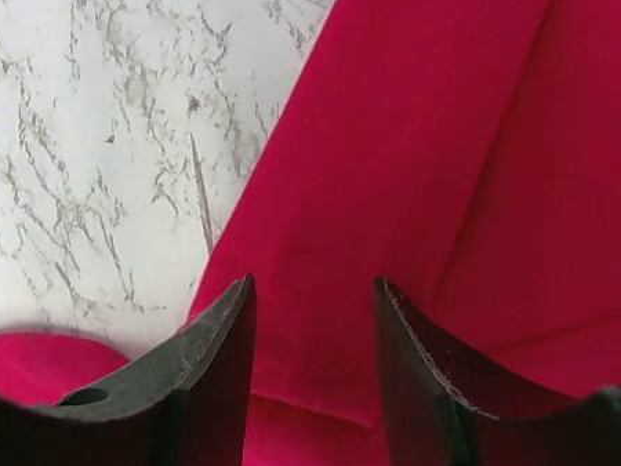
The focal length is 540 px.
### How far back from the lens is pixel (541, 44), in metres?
Roughly 0.129 m.

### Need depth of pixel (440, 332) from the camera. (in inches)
It's about 4.1 in away.

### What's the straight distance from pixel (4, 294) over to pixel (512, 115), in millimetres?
About 208 mm, straight-line.

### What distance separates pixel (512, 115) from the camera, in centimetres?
Roughly 13.3 cm from the viewpoint.

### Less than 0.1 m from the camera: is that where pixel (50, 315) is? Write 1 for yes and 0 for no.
0

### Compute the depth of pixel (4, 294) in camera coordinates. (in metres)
Its depth is about 0.226 m.

